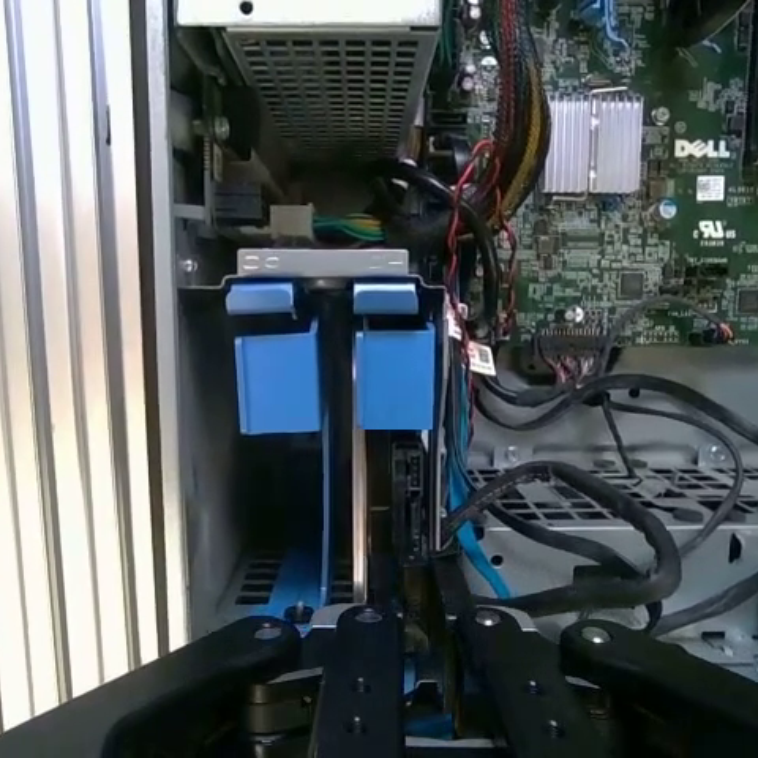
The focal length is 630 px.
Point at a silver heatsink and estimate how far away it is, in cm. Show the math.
Pixel: (596, 146)
Opposite edges: (590, 193), (595, 93)
Apparent size = √((595 − 590)² + (193 − 93)²) = 100 px
Real size ≈ 4.4 cm
Distance from the camera = focal length × real size ÷ apparent size = 630 × 4.4 ÷ 100 = 27.7 cm
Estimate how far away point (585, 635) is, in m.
0.099
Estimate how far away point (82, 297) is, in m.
0.316
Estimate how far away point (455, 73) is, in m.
0.276
